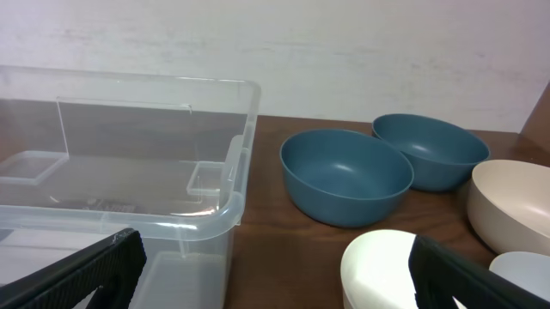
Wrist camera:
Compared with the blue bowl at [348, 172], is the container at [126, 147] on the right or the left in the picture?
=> left
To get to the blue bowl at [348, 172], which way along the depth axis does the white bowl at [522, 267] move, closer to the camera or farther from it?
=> farther
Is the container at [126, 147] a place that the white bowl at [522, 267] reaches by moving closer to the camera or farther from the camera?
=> farther
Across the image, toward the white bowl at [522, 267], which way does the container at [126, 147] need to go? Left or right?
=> right
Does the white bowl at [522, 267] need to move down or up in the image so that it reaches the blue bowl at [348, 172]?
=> up
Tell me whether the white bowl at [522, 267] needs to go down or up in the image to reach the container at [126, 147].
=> up
